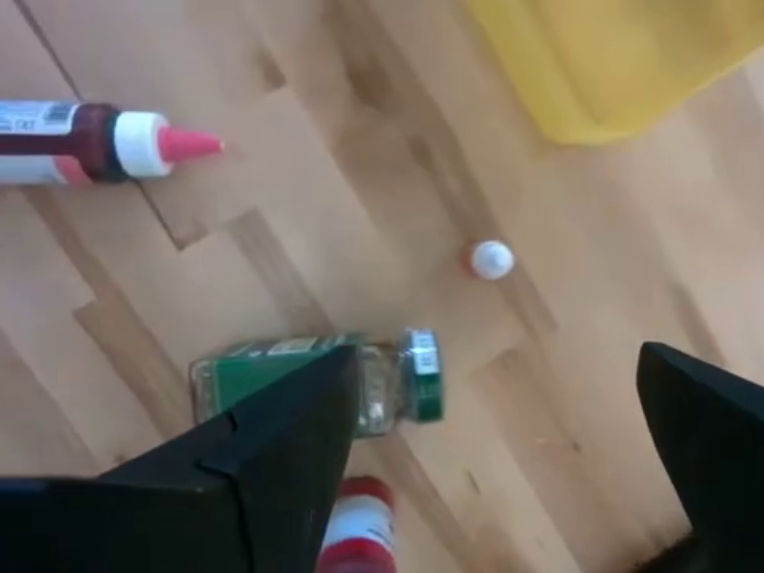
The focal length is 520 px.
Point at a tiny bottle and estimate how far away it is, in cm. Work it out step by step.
Position in the image: (27, 142)
Endpoints: (88, 184), (89, 104)
Size in the image = sqrt((89 - 88)^2 + (184 - 104)^2) = 80 px
Physical size: about 3.3 cm
Distance = focal length * physical size / size in the image = 520 * 3.3 / 80 = 21.4 cm
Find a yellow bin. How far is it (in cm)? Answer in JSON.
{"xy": [608, 61], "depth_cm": 23.0}
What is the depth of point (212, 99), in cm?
24.8
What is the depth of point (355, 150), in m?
0.258
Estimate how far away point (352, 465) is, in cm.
26.8
